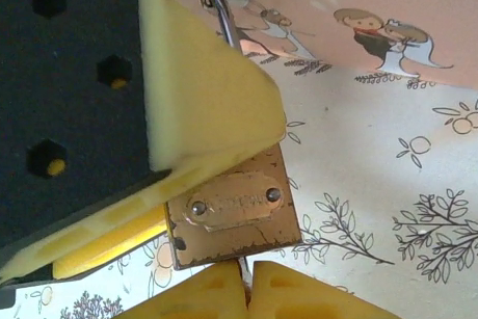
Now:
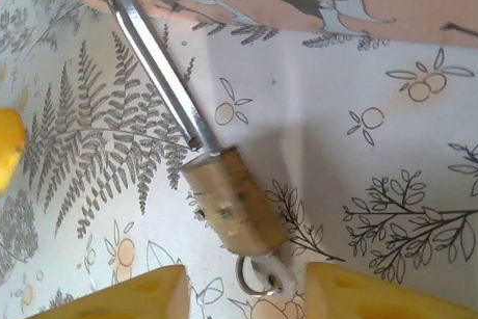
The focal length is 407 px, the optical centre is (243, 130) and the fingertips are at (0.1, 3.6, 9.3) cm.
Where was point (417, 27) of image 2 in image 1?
[469, 74]
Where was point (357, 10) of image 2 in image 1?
[422, 56]
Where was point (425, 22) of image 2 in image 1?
out of view
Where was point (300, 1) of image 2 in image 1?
[373, 43]
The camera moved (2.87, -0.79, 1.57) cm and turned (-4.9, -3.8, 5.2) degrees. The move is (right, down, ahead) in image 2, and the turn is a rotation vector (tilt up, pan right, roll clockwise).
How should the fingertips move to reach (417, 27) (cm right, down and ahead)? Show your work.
In image 1: (469, 74)
Lens distortion: small
Corrected for the turn = (469, 74) rotated by (4.9, 3.8, -5.2) degrees = (502, 12)
Disparity in x = 502 - 417 = 85 px
Pixels from centre = 502 - 243 = 259 px
Depth = (focal length * move right - pixels from centre * move ahead) / disparity = (407 * 2.87 - 259 * 1.57) / 85 = (1168.09 - 406.63) / 85 = 761.46 / 85 = 9.0 cm
Right of the camera = (x - centre x) * depth / focal length = (417 - 243) * 9.0 / 407 = 3.8 cm
Down from the camera = (y - centre y) * depth / focal length = (27 - 130) * 9.0 / 407 = -2.3 cm
Offset = (right, down, depth) - fingertips = (3.8, -2.3, 9.0) - (0.1, 3.6, 9.3) = (3.7, -5.9, -0.3) cm
Would the fingertips close on that exact spot? no
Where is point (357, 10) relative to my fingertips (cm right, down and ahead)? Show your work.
In image 1: (422, 56)
Lens distortion: small
Corrected for the turn = (422, 56) rotated by (4.9, 3.8, -5.2) degrees = (450, -2)
Disparity in x = 450 - 357 = 93 px
Pixels from centre = 450 - 243 = 207 px
Depth = (focal length * move right - pixels from centre * move ahead) / disparity = (407 * 2.87 - 207 * 1.57) / 93 = (1168.09 - 324.99) / 93 = 843.1 / 93 = 9.1 cm
Right of the camera = (x - centre x) * depth / focal length = (357 - 243) * 9.1 / 407 = 2.5 cm
Down from the camera = (y - centre y) * depth / focal length = (10 - 130) * 9.1 / 407 = -2.7 cm
Offset = (right, down, depth) - fingertips = (2.5, -2.7, 9.1) - (0.1, 3.6, 9.3) = (2.4, -6.3, -0.2) cm
Would the fingertips close on that exact spot? no
